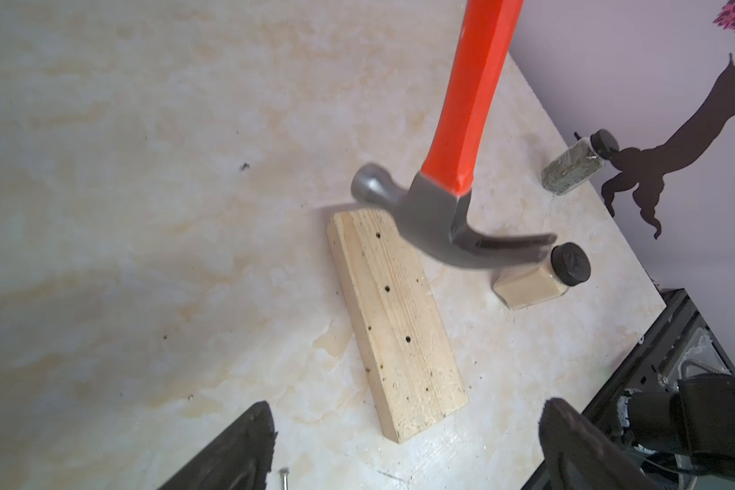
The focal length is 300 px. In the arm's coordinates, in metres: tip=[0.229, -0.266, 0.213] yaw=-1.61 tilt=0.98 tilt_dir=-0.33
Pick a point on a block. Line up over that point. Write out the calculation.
Block: at (403, 329)
Spot straight below the gripper: (315, 410)
Error right in the image ≈ 0.067 m
Error up in the image ≈ 0.065 m
Image right, in the arm's axes = (cos(yaw), sin(yaw)) = (cos(-1.61), sin(-1.61)) = (-0.039, -0.999)
Image up, in the arm's axes = (-sin(yaw), cos(yaw)) = (0.999, -0.039)
Move = error right × image right + error up × image up = 0.067 × (-0.039, -0.999) + 0.065 × (0.999, -0.039) = (0.062, -0.069) m
Goal = tip + move = (0.229, -0.266) + (0.062, -0.069) = (0.291, -0.335) m
Length of the move = √(0.062² + (-0.069)²) = 0.093 m
Lined up before the move (within 0.02 m)? 0.093 ≥ 0.02, so no
